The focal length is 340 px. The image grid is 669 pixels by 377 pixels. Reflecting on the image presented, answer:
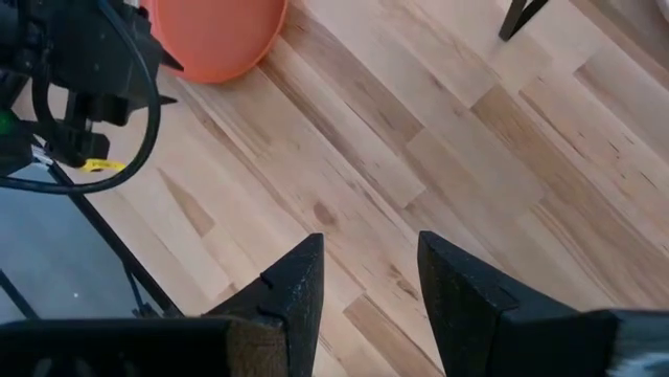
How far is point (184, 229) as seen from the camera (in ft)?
1.498

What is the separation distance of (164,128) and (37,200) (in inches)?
10.13

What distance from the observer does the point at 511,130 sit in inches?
13.81

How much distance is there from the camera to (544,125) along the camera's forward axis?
34.3 cm

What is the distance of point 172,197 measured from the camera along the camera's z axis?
17.96 inches

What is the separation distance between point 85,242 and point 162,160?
0.614 ft

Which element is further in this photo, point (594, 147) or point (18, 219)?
point (18, 219)

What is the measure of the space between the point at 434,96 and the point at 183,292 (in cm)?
41.4

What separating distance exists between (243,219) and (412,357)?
0.267m

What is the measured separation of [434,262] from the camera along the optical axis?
89mm

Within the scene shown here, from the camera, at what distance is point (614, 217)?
336mm

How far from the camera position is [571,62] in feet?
1.089

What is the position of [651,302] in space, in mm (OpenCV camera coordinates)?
(312, 114, 336)

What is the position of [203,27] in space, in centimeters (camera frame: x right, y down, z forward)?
(-17.1, -19.9, 41.6)

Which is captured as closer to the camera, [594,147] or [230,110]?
[594,147]

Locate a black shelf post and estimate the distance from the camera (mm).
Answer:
(523, 16), 337 mm

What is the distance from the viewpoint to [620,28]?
0.320 meters

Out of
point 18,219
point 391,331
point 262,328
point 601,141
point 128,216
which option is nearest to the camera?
point 262,328
